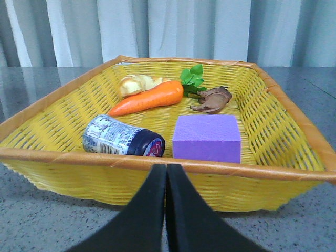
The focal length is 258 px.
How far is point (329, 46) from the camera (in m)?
0.701
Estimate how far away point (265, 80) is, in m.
0.411
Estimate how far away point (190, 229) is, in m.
0.064
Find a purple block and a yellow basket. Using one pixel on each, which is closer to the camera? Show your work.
Purple block: at (207, 137), depth ≈ 23.5 cm
Yellow basket: at (252, 170), depth ≈ 18.0 cm
Compare the depths: 18.0 < 23.5
Closer to the camera: yellow basket
